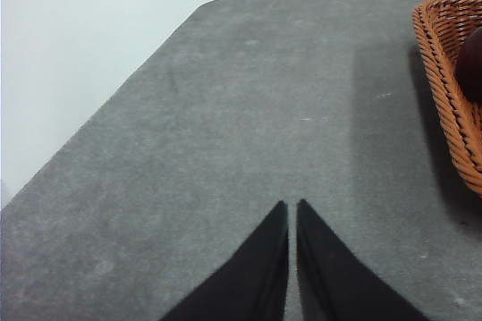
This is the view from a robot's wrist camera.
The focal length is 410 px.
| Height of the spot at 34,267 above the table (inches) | 0 |
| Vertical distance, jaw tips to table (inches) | 5 |
